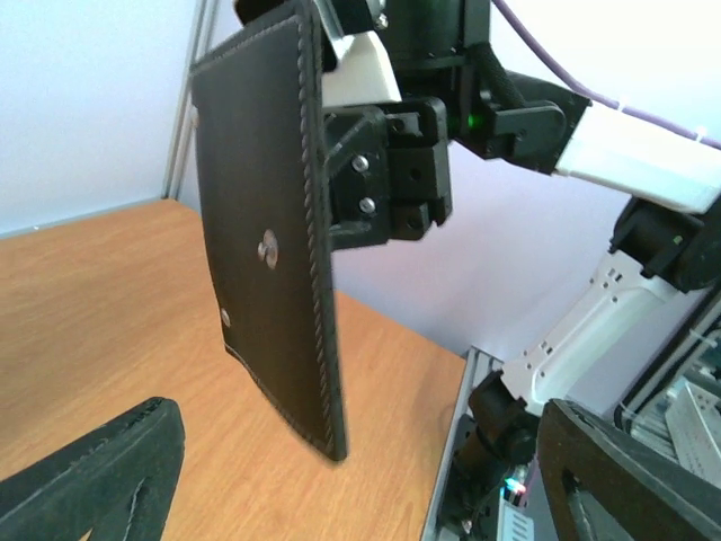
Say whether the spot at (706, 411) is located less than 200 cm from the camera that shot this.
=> Yes.
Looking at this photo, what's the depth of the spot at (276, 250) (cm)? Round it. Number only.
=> 12
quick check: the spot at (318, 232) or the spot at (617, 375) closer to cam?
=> spot at (318, 232)
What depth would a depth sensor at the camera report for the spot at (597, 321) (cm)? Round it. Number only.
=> 45
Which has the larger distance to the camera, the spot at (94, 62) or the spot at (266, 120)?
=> spot at (94, 62)
